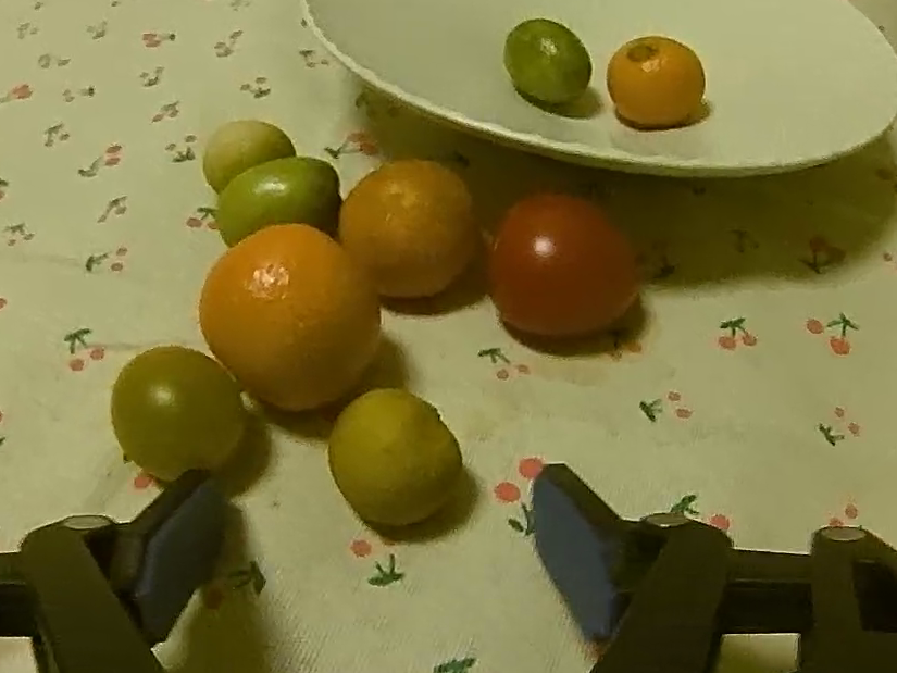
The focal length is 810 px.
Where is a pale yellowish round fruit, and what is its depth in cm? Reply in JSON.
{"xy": [247, 150], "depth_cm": 23.1}
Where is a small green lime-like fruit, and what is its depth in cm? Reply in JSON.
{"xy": [546, 63], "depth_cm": 25.8}
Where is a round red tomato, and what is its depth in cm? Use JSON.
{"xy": [562, 264], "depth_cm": 18.8}
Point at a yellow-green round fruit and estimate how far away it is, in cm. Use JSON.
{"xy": [394, 455], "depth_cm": 15.3}
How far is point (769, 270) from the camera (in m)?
0.214
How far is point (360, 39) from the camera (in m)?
0.254
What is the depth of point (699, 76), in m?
0.248
